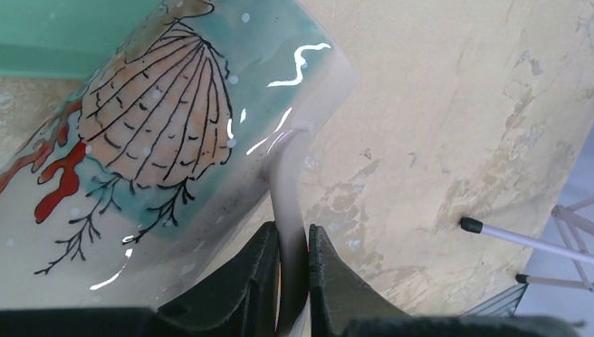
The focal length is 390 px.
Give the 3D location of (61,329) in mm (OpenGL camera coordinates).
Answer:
(-20, -14, -34)

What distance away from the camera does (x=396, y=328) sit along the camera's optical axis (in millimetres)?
33

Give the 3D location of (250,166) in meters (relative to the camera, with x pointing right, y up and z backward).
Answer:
(-0.015, 0.001, -0.131)

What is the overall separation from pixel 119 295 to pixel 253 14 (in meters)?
0.103

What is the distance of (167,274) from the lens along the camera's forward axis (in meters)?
0.137

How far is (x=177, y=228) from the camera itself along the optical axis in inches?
5.13

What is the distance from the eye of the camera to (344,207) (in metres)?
0.382

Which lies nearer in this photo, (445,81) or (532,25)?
(445,81)

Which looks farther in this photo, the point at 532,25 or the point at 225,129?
the point at 532,25

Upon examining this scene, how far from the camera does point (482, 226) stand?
51.7 centimetres

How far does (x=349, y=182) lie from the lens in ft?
1.215

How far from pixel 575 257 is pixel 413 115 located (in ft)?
1.096

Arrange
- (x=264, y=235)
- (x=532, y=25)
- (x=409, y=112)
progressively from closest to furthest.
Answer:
(x=264, y=235), (x=409, y=112), (x=532, y=25)

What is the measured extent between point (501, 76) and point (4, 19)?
450mm

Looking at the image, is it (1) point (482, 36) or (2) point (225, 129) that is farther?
(1) point (482, 36)

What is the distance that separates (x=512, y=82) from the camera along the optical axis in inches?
17.88

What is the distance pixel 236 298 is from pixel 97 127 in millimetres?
80

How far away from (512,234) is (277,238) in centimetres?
49.2

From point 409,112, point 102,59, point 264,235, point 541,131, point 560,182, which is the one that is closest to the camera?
point 264,235

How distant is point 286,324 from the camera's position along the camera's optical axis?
12.5cm

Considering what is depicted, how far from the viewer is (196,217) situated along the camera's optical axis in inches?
5.14

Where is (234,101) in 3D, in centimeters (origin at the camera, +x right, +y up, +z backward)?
(-2.0, 2.1, -12.4)

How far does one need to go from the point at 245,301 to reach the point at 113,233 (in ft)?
0.231
